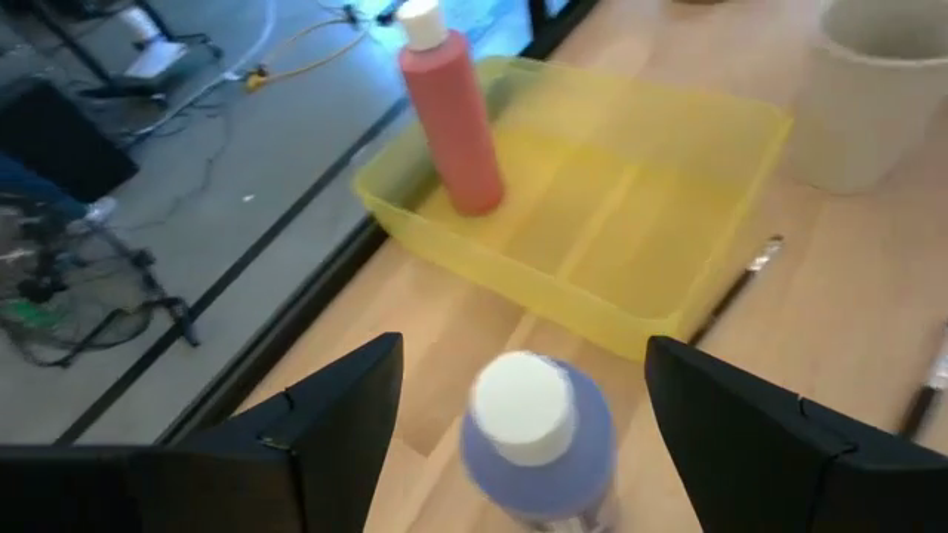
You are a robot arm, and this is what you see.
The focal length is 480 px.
> Tool frame: the cup at pixel (874,91)'s up/down offset from the tool axis in millimetres?
60 up
> Please report the distance between the fingertips and the red-labelled bottle at pixel (436,65). (in millimetres)
244
> How far left or right, up or down, and forward or back must the fingertips move to reach the purple bottle at pixel (538,431) in millimetres?
5 to the right, 26 down, 6 forward
> Along the gripper's axis, how far is the white cap at pixel (522,393) ahead of the jaws in millimetres?
15
> Is the pointing axis of your fingers within 40 mm of the white cap at pixel (522,393)? True or false?
True
